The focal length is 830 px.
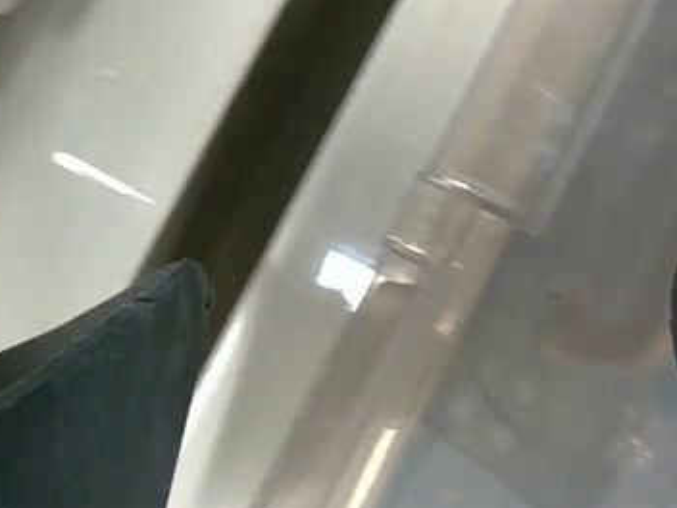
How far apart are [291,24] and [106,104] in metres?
0.041

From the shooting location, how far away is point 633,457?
37.1cm

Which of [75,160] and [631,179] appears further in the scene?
[631,179]

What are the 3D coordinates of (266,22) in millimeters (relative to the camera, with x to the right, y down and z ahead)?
(-15, -48, 172)

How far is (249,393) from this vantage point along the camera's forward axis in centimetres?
17.6

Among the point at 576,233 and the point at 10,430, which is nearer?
the point at 10,430

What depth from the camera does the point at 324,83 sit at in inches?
7.13

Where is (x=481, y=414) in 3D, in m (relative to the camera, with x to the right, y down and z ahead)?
(0.064, 0.071, 0.369)

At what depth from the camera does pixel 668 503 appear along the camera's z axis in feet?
1.222

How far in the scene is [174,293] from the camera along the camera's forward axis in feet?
0.448

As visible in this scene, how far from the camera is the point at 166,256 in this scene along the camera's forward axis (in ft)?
0.585

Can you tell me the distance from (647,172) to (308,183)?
0.236m

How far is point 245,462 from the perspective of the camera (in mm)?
174

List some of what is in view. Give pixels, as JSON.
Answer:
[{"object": "clear hinged lid", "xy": [556, 104]}]

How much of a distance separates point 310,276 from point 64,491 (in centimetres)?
8.2

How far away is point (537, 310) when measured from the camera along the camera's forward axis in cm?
36.5

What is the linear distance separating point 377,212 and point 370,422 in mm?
43

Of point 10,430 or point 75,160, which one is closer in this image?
point 10,430
